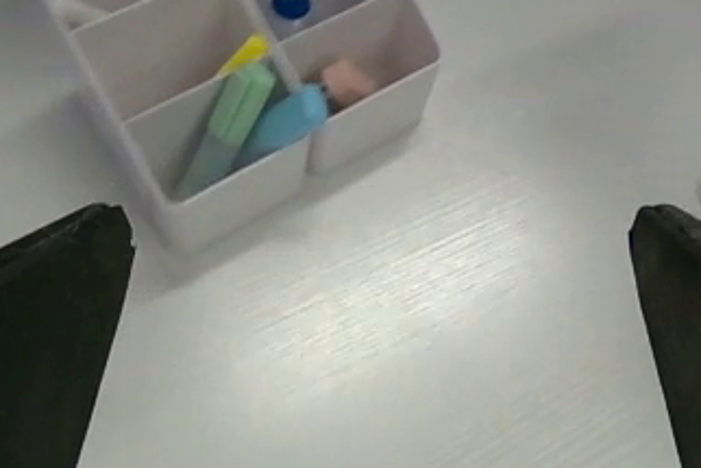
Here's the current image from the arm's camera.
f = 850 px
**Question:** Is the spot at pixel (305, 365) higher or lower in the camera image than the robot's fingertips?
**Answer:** lower

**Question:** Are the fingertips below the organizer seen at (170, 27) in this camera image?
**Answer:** yes

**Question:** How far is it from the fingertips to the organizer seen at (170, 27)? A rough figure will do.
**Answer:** 0.37 metres

